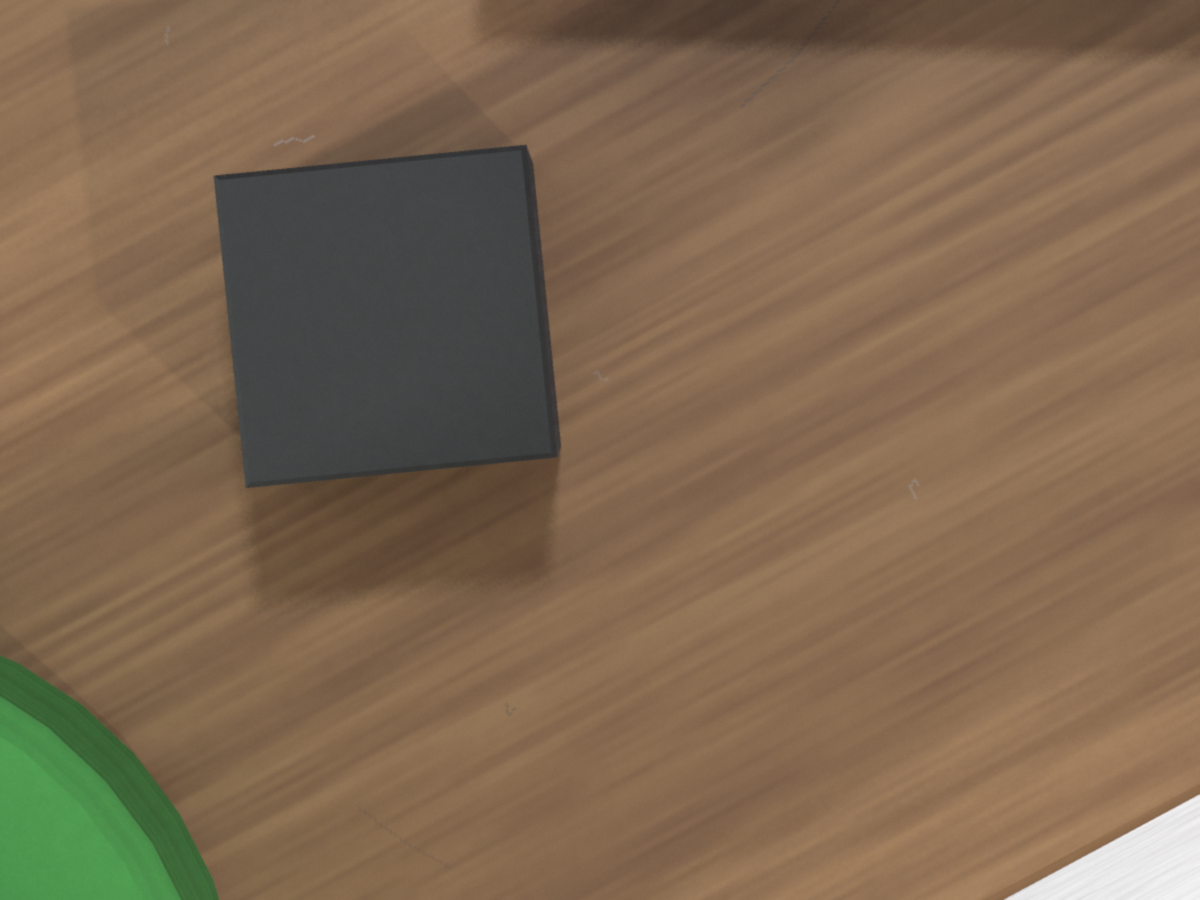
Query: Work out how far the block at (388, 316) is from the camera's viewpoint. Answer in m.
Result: 0.40 metres
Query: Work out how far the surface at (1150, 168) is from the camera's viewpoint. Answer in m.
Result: 0.44 metres
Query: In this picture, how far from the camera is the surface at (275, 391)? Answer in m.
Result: 0.40 metres
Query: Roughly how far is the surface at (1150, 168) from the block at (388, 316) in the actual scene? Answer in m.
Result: 0.12 metres
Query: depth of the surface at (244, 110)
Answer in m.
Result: 0.44 metres
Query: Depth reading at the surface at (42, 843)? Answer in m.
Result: 0.41 metres
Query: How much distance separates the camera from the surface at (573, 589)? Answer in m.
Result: 0.44 metres
